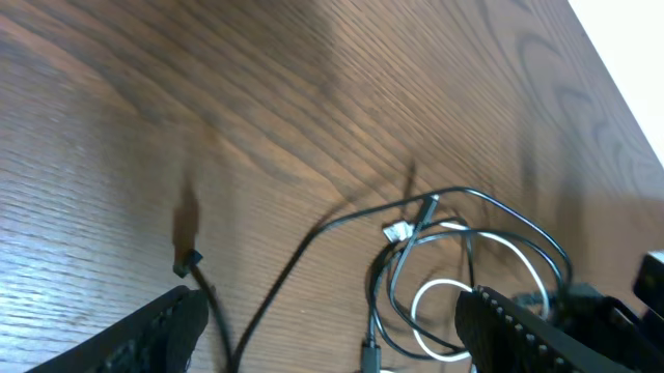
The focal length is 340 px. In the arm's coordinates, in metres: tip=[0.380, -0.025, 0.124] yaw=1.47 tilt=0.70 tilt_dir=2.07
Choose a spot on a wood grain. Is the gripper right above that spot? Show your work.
Wood grain: at (284, 98)
Where the gripper would land: (208, 226)
Error right in the image ≈ 0.049 m
Error up in the image ≈ 0.080 m
Image right, in the arm's axes = (cos(yaw), sin(yaw)) = (cos(1.47), sin(1.47)) = (0.101, 0.995)
Image up, in the arm's axes = (-sin(yaw), cos(yaw)) = (-0.995, 0.101)
Move = error right × image right + error up × image up = 0.049 × (0.101, 0.995) + 0.080 × (-0.995, 0.101) = (-0.075, 0.057) m
Target = tip + move = (0.380, -0.025) + (-0.075, 0.057) = (0.305, 0.032) m
Distance to move = √((-0.075)² + 0.057²) = 0.094 m
Lined up (within 0.02 m)? 0.094 ≥ 0.02, so no
